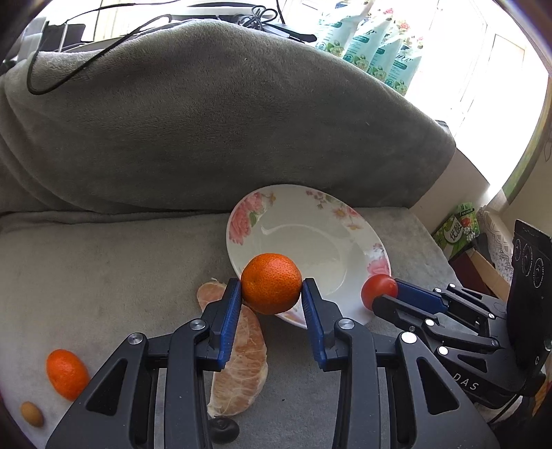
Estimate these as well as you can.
When the wrist drifts right in the image from above the small red tomato at pixel x=380, y=284, is it going toward or away from the orange at pixel x=271, y=278?
a. away from
b. toward
Answer:
a
Shove the orange at pixel x=271, y=278 toward the small red tomato at pixel x=380, y=284: does it go left or right in this picture?
a. left
b. right
Answer:
b
